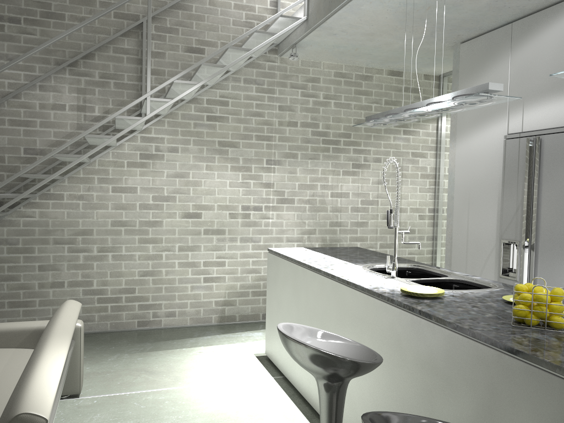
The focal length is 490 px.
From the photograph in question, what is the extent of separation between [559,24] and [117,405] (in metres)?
4.27

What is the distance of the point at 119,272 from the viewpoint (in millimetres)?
5027

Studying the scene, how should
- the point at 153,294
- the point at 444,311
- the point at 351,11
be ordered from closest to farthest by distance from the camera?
the point at 444,311 → the point at 351,11 → the point at 153,294

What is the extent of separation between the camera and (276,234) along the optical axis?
556cm

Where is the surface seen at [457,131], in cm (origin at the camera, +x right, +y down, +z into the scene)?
(174, -79, 483)

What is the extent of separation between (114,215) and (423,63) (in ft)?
12.5

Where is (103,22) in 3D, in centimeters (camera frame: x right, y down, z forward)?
(-178, -189, 487)

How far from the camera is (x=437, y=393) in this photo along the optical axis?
6.74 feet

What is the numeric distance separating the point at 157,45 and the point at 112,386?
3.33 metres

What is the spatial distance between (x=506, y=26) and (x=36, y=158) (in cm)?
449

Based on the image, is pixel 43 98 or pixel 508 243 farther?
pixel 43 98

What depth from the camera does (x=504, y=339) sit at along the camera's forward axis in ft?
5.75

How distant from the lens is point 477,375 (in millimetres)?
1827

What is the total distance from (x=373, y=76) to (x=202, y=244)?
112 inches

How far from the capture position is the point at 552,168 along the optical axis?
372cm

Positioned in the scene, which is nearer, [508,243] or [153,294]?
[508,243]

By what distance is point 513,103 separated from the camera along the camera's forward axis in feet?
13.6

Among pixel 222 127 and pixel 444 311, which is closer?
pixel 444 311

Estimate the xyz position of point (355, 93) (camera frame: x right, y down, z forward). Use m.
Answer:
(0.87, -1.39, 5.79)

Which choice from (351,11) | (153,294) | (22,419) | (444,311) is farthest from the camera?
(153,294)

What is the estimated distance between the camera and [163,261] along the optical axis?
17.0 feet

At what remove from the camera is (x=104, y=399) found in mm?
3434

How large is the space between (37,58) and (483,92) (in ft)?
13.3
